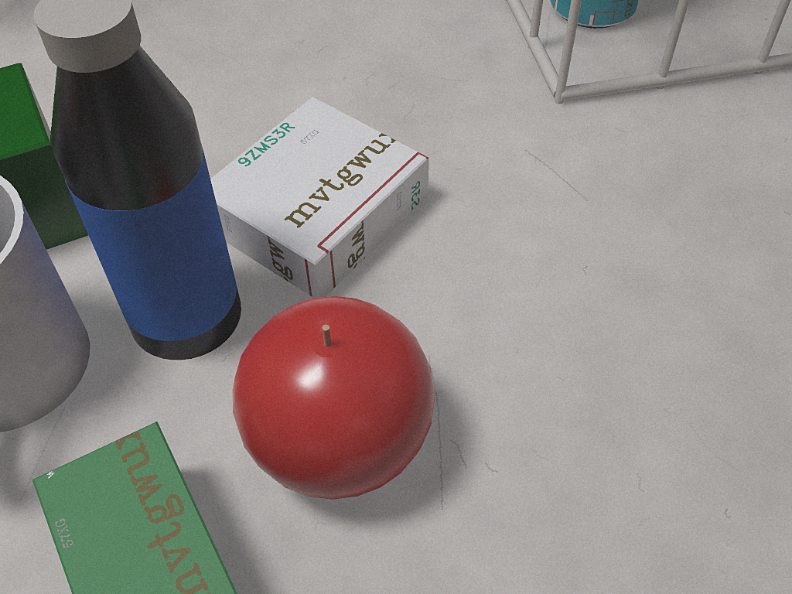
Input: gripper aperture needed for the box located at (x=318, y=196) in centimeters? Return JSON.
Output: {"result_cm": 8.9}
